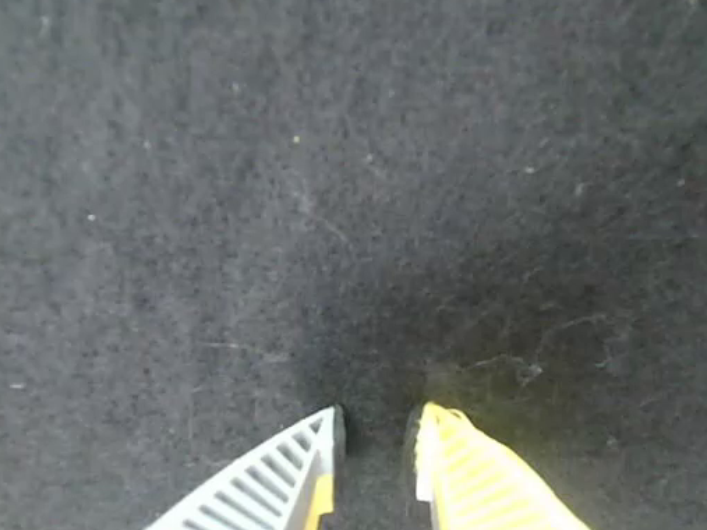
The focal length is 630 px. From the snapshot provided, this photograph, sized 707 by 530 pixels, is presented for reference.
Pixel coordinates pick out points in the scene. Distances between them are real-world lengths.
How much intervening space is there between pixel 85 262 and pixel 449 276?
0.237ft

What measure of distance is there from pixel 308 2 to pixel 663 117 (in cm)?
6.2

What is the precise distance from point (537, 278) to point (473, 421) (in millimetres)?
34

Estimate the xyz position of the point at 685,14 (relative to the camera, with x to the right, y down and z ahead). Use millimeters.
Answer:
(52, -39, 100)

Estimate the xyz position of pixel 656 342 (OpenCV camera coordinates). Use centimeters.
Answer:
(6.0, 1.5, 12.4)

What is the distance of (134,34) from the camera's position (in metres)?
0.111

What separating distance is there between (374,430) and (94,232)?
71 millimetres

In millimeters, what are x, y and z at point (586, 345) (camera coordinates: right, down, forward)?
(47, 16, 126)

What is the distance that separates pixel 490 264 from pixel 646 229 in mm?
29

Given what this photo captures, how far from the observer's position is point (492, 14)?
10.3 centimetres

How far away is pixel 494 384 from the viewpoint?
130mm

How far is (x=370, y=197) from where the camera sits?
11.7 centimetres

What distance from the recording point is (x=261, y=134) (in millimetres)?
115

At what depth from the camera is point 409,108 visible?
11.0cm

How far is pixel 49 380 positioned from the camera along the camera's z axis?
0.461ft

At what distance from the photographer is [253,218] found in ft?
0.398

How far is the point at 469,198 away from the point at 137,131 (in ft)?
0.201

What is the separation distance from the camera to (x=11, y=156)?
4.79 inches
